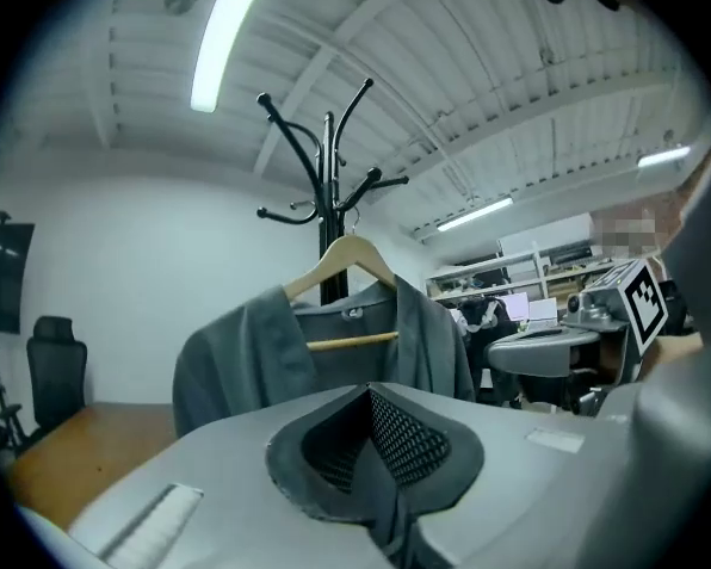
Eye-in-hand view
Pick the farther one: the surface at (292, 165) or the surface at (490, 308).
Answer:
surface at (292, 165)
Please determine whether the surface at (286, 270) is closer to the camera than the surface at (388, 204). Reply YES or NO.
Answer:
YES.
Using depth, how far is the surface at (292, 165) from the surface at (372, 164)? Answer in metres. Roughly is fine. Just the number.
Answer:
0.9
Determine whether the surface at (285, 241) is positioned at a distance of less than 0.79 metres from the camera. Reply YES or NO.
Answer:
NO.
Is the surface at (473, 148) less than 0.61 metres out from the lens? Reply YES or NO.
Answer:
NO.
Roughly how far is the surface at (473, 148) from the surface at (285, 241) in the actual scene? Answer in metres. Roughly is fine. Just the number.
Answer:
2.1
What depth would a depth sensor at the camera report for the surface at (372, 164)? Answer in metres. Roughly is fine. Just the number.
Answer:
1.8
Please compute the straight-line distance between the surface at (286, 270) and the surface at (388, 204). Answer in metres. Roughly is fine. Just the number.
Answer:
1.7
